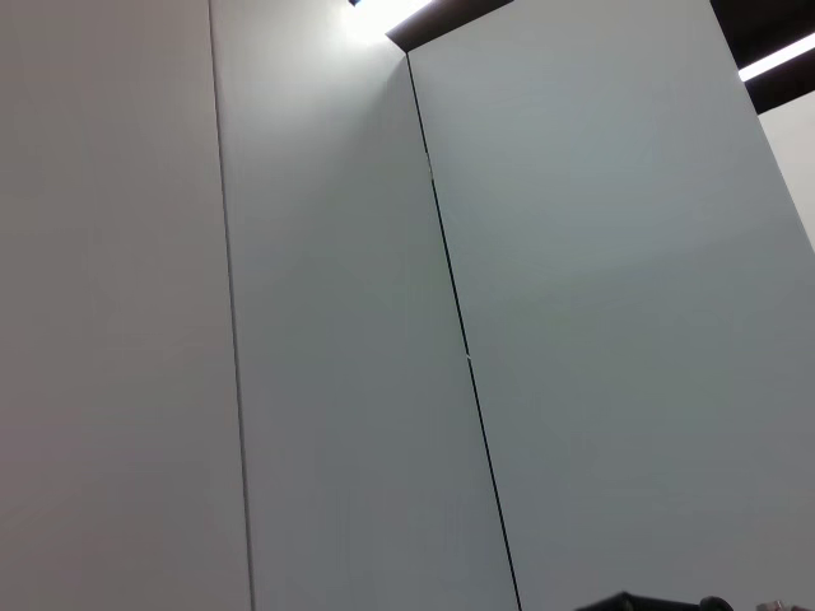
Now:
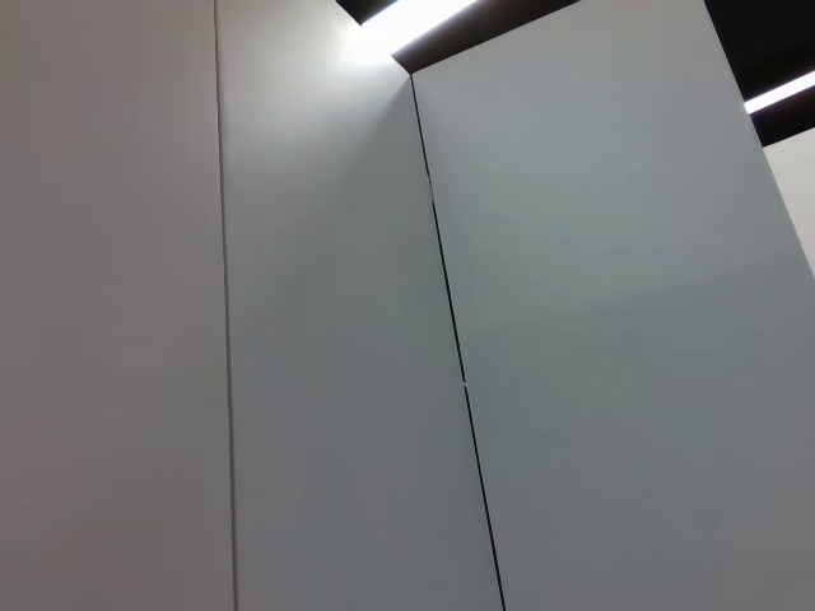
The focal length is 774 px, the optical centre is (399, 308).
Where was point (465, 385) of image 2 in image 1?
[468, 357]
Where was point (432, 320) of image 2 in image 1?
[434, 297]
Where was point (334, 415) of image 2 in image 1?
[340, 394]
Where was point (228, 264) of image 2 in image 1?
[231, 251]
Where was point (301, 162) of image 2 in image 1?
[299, 147]
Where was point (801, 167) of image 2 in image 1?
[800, 131]
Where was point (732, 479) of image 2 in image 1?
[731, 443]
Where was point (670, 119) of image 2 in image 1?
[664, 90]
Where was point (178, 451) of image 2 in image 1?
[191, 433]
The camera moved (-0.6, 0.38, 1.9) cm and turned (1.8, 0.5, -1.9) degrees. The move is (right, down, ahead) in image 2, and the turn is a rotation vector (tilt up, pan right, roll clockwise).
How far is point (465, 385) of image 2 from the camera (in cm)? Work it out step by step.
Match in image 1: (468, 357)
Lens distortion: small
Without the rotation = (468, 357) rotated by (-1.8, -0.5, 1.9) degrees = (459, 384)
Parallax in x = 459 - 465 = -6 px, too small to triangulate
Depth ≈ 107.8 cm
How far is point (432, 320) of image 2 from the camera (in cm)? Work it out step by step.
Match in image 1: (434, 297)
Lens distortion: small
Without the rotation = (434, 297) rotated by (-1.8, -0.5, 1.9) degrees = (427, 322)
Parallax in x = 427 - 432 = -5 px, too small to triangulate
Depth ≈ 104.4 cm
